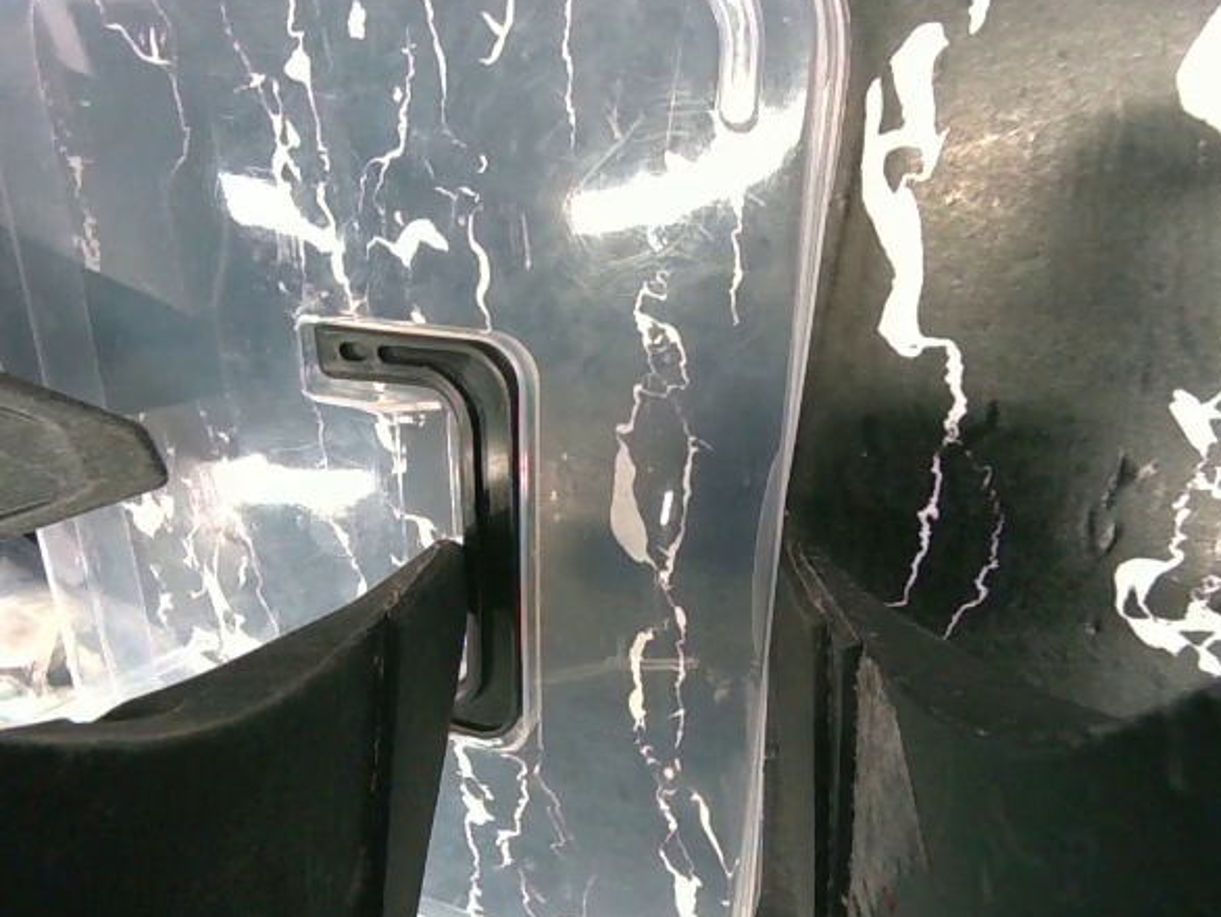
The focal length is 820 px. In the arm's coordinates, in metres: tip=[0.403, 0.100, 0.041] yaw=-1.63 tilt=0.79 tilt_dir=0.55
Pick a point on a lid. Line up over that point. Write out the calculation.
Lid: pixel (626, 269)
Where the gripper would land: (687, 516)
Offset right in the image ≈ -0.014 m
Offset up in the image ≈ 0.050 m
Image right, in the arm's axes = (cos(yaw), sin(yaw)) = (cos(-1.63), sin(-1.63)) = (-0.059, -0.998)
Image up, in the arm's axes = (-sin(yaw), cos(yaw)) = (0.998, -0.059)
Move = offset right × image right + offset up × image up = -0.014 × (-0.059, -0.998) + 0.050 × (0.998, -0.059) = (0.051, 0.011) m
New position = tip + move = (0.403, 0.100) + (0.051, 0.011) = (0.454, 0.111) m
Distance to move = √(0.051² + 0.011²) = 0.052 m
Lined up before the move (within 0.02 m)? 0.052 ≥ 0.02, so no
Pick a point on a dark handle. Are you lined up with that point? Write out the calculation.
Dark handle: pixel (490, 519)
Where the gripper would land: (687, 516)
Offset right in the image ≈ -0.052 m
Offset up in the image ≈ -0.009 m
Image right, in the arm's axes = (cos(yaw), sin(yaw)) = (cos(-1.63), sin(-1.63)) = (-0.059, -0.998)
Image up, in the arm's axes = (-sin(yaw), cos(yaw)) = (0.998, -0.059)
Move = offset right × image right + offset up × image up = -0.052 × (-0.059, -0.998) + (-0.009) × (0.998, -0.059) = (-0.006, 0.052) m
New position = tip + move = (0.403, 0.100) + (-0.006, 0.052) = (0.397, 0.152) m
Distance to move = √((-0.006)² + 0.052²) = 0.052 m
Lined up (within 0.02 m)? 0.052 ≥ 0.02, so no
